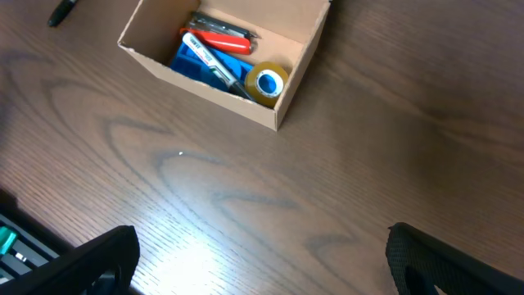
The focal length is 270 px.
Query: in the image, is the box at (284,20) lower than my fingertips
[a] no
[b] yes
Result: a
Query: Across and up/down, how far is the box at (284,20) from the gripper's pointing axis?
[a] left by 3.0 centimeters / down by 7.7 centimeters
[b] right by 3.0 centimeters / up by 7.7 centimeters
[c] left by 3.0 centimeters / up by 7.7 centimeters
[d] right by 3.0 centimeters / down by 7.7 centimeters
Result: b
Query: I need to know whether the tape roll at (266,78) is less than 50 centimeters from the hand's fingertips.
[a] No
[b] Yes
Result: b
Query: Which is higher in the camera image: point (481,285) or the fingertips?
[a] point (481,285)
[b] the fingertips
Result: b
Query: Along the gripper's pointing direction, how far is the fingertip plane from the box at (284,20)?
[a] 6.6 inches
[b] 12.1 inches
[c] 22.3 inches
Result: b
